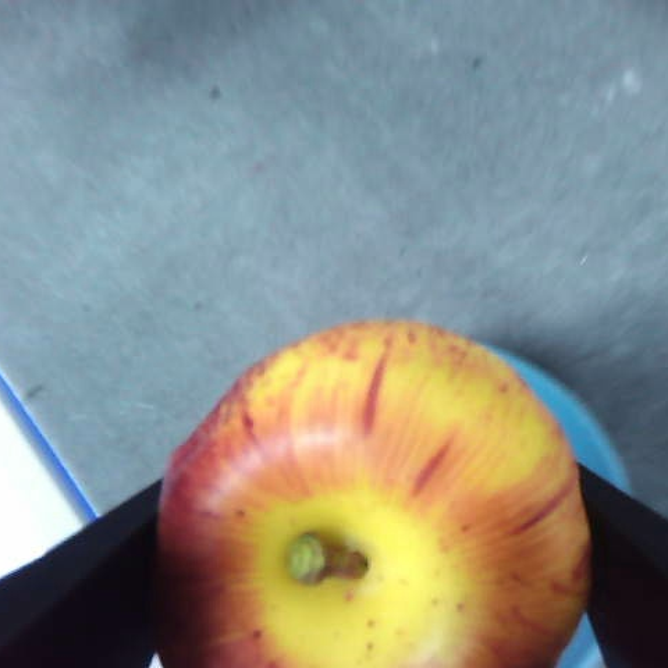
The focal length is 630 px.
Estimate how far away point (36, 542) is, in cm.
26.6
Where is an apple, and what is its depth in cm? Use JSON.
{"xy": [373, 501], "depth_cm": 8.5}
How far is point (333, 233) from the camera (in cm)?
28.1
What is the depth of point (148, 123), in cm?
29.7
